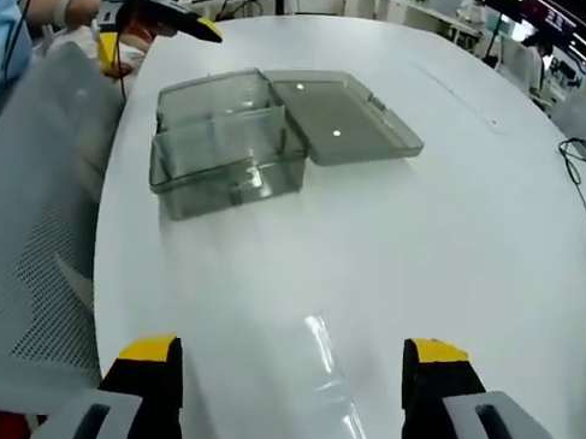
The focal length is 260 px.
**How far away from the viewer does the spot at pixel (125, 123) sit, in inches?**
11

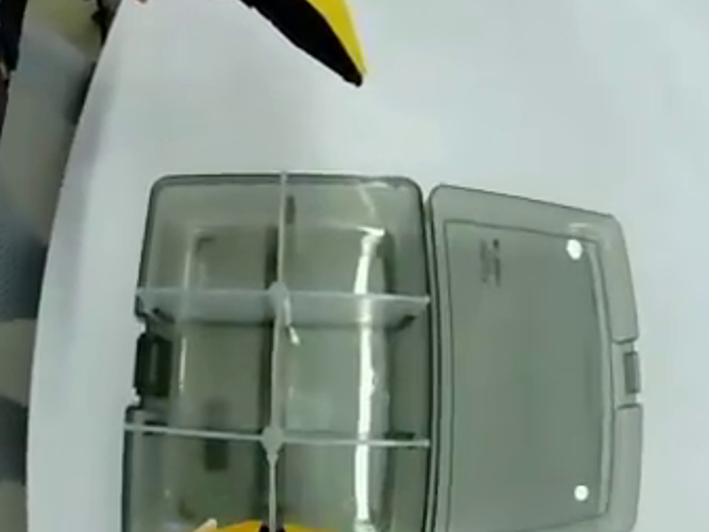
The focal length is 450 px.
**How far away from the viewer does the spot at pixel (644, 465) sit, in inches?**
8

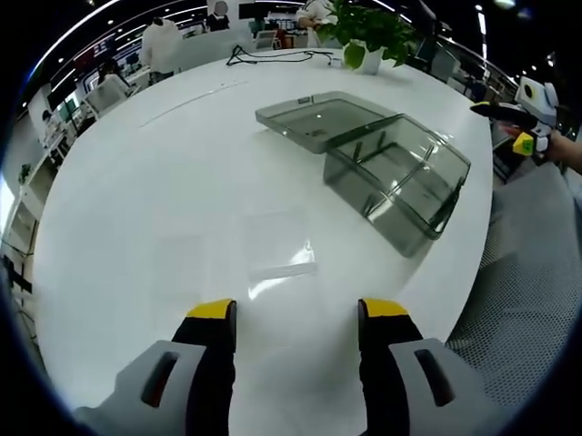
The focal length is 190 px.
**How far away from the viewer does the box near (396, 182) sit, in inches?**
7

